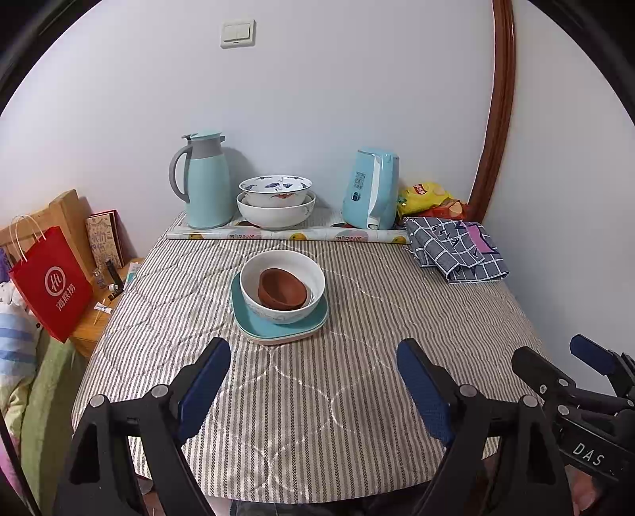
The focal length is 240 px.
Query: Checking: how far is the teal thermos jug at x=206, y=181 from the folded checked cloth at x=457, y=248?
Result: About 0.627m.
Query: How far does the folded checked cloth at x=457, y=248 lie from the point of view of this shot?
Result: About 0.526m.
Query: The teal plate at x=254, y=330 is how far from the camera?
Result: About 0.348m.
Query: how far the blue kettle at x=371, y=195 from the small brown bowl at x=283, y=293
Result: About 0.340m.
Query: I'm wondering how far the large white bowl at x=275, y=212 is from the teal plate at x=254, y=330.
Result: About 0.272m.
